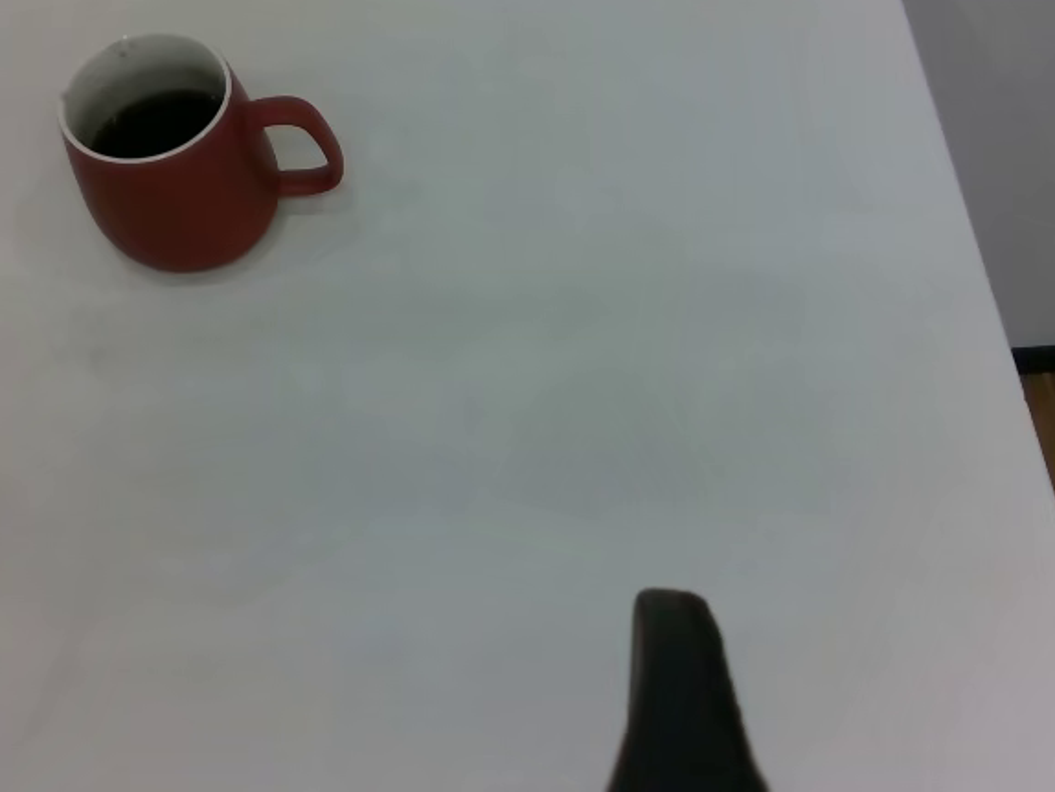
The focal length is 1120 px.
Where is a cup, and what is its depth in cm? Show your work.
Pixel: (186, 208)
Edges: (116, 44), (258, 236)
Apparent size = sqrt((258 - 116)^2 + (236 - 44)^2) = 239 px
Actual size: about 11.2 cm
Distance = focal length * actual size / apparent size = 1120 * 11.2 / 239 = 52.5 cm
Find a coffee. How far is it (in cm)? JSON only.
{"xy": [166, 120], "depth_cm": 56.8}
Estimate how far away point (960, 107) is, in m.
0.953
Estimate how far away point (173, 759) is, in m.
0.451
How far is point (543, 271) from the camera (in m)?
0.562
